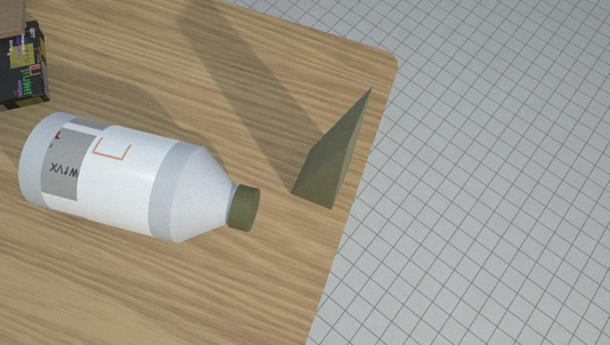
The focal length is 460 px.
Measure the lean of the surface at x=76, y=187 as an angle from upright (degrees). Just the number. 48
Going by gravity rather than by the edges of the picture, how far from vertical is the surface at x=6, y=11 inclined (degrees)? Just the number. 81
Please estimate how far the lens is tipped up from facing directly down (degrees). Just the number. 24
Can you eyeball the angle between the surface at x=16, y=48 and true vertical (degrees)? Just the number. 90
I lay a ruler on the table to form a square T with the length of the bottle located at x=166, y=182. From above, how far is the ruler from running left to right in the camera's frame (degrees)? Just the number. 80
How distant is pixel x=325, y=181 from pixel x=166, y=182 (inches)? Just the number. 3.9
